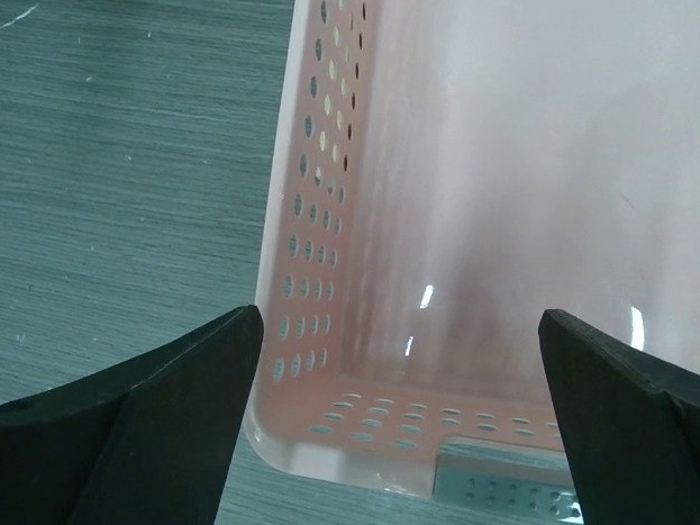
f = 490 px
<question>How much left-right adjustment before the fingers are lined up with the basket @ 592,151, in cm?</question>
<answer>Right 9.3 cm</answer>
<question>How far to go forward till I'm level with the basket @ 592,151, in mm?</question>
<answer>108 mm</answer>
